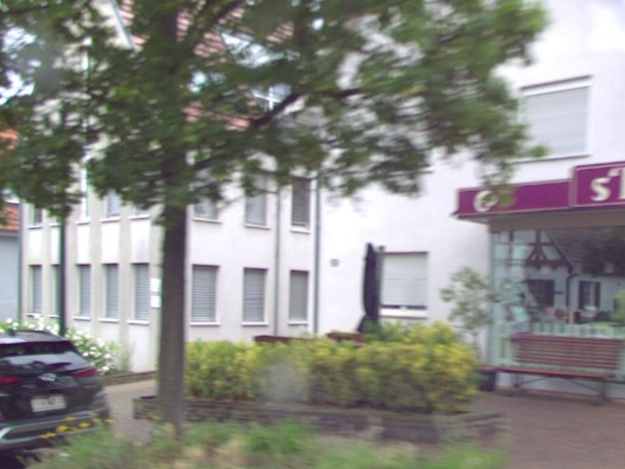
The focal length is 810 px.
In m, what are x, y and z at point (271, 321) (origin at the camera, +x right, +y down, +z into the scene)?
(-1.18, 2.49, 23.62)

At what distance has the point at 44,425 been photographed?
8.71 metres

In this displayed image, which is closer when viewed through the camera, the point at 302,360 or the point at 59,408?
the point at 59,408

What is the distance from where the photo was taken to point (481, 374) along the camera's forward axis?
378 inches

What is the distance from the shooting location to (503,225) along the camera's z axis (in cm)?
1315

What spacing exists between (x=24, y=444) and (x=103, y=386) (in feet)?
3.49

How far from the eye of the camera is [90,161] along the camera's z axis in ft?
28.6

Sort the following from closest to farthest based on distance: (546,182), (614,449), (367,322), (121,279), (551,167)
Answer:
(614,449) → (546,182) → (551,167) → (367,322) → (121,279)

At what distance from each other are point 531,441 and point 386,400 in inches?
77.9

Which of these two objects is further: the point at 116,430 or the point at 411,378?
the point at 411,378

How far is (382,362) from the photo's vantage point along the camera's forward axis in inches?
406

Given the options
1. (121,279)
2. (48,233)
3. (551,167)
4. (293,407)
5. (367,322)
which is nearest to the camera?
(293,407)

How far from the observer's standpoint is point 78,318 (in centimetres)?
2437

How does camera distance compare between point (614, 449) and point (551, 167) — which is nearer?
point (614, 449)

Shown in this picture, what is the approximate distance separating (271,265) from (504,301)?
37.7ft

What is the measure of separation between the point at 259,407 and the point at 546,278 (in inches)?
283

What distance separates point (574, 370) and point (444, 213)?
4383 millimetres

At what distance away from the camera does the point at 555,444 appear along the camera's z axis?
8.90 m

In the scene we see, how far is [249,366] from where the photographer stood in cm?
1207

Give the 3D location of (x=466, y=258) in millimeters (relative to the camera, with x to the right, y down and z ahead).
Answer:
(2773, 423, 14345)

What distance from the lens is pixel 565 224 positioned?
12.4 metres

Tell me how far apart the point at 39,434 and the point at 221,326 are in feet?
44.8

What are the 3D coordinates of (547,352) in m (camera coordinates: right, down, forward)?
(3.75, 1.82, 12.52)
